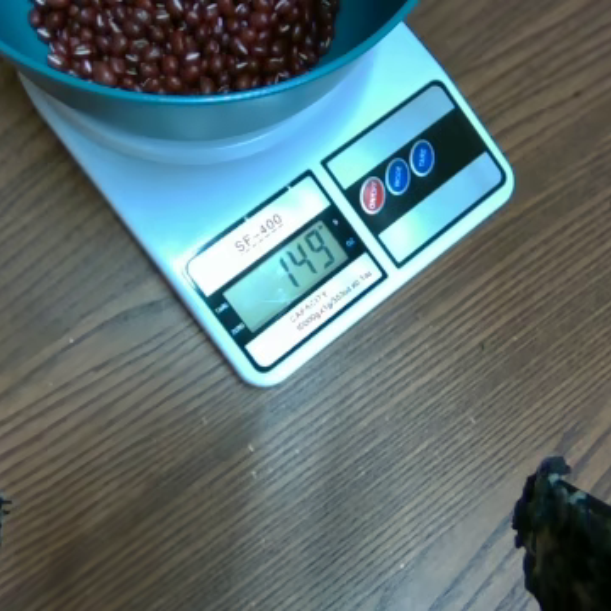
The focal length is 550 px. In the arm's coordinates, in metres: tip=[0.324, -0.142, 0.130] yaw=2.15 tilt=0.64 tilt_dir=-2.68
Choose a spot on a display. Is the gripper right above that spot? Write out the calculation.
Display: pixel (311, 255)
Going straight down, the gripper lands at: (236, 445)
Gap right in the image: about 0.028 m
Gap up in the image: about 0.077 m
Image right, in the arm's axes = (cos(yaw), sin(yaw)) = (cos(2.15), sin(2.15)) = (-0.547, 0.837)
Image up, in the arm's axes = (-sin(yaw), cos(yaw)) = (-0.837, -0.547)
Move = gap right * image right + gap up * image up = 0.028 * (-0.547, 0.837) + 0.077 * (-0.837, -0.547) = (-0.080, -0.019) m
Target = tip + move = (0.324, -0.142) + (-0.080, -0.019) = (0.244, -0.161) m
Distance to move = sqrt((-0.080)^2 + (-0.019)^2) = 0.082 m
Lined up (within 0.02 m)? 0.082 >= 0.02, so no
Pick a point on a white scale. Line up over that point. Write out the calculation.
White scale: pixel (289, 219)
Going straight down, the gripper lands at: (236, 445)
Gap right in the image: about 0.019 m
Gap up in the image: about 0.091 m
Image right, in the arm's axes = (cos(yaw), sin(yaw)) = (cos(2.15), sin(2.15)) = (-0.547, 0.837)
Image up, in the arm's axes = (-sin(yaw), cos(yaw)) = (-0.837, -0.547)
Move = gap right * image right + gap up * image up = 0.019 * (-0.547, 0.837) + 0.091 * (-0.837, -0.547) = (-0.087, -0.034) m
Target = tip + move = (0.324, -0.142) + (-0.087, -0.034) = (0.237, -0.176) m
Distance to move = sqrt((-0.087)^2 + (-0.034)^2) = 0.093 m
Lined up before moving (within 0.02 m)? 0.093 >= 0.02, so no
